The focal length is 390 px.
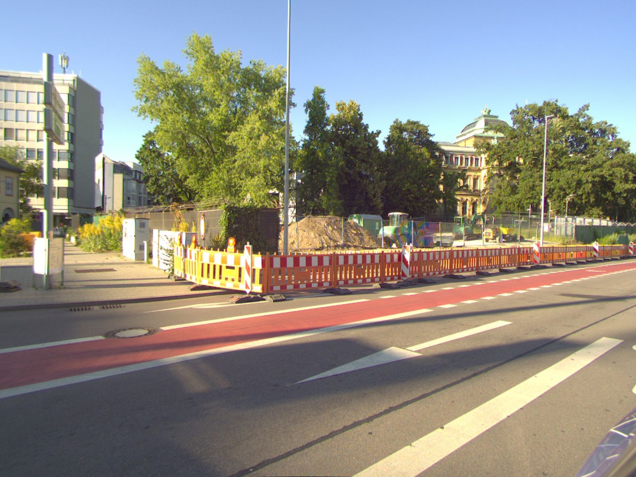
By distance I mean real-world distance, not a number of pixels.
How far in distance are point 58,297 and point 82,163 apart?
76.8 m

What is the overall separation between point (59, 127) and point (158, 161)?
38594 mm

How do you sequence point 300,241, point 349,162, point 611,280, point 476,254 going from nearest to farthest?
point 611,280 → point 476,254 → point 300,241 → point 349,162

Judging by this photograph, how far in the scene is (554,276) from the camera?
15382 mm

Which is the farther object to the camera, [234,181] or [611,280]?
[234,181]

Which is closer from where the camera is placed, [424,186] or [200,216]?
[200,216]

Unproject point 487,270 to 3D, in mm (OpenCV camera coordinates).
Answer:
(7018, 1284, 16661)

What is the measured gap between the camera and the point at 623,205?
69535 millimetres

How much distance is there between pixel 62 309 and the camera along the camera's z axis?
312 inches

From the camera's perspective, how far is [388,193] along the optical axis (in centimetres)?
5150

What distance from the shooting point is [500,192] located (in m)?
78.3

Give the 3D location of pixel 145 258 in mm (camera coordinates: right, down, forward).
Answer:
(-7321, 818, 16542)

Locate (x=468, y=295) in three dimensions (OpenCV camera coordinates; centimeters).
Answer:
(388, 140, 1032)

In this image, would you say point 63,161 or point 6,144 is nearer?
point 6,144

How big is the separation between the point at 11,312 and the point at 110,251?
582 inches

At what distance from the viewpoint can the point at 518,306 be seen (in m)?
8.63

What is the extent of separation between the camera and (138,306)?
27.9ft

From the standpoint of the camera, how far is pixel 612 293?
425 inches

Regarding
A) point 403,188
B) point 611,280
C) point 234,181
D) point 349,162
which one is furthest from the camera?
point 349,162

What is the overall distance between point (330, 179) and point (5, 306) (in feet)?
131

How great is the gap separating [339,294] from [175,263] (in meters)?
5.33

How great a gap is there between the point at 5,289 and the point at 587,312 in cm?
1289

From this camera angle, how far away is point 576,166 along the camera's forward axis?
62257 millimetres
